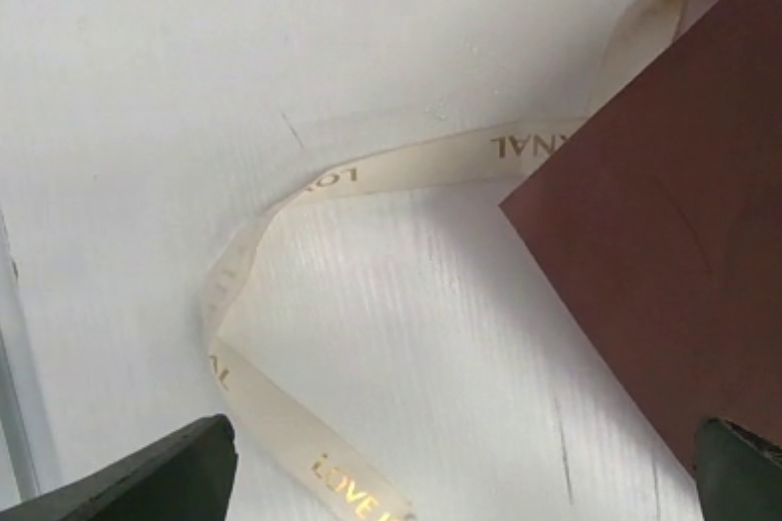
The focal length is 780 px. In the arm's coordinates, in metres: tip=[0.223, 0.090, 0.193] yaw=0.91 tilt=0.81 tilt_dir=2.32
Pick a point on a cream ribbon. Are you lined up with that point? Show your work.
Cream ribbon: at (303, 444)
Going straight down, the gripper lands at: (394, 347)
Gap right in the image ≈ -0.038 m
Gap up in the image ≈ -0.039 m
Image right, in the arm's axes = (cos(yaw), sin(yaw)) = (cos(0.91), sin(0.91)) = (0.614, 0.790)
Image up, in the arm's axes = (-sin(yaw), cos(yaw)) = (-0.790, 0.614)
Move = gap right × image right + gap up × image up = -0.038 × (0.614, 0.790) + (-0.039) × (-0.790, 0.614) = (0.007, -0.054) m
Goal = tip + move = (0.223, 0.090) + (0.007, -0.054) = (0.230, 0.036) m
Distance to move = √(0.007² + (-0.054)²) = 0.054 m
Lined up (within 0.02 m)? 0.054 ≥ 0.02, so no
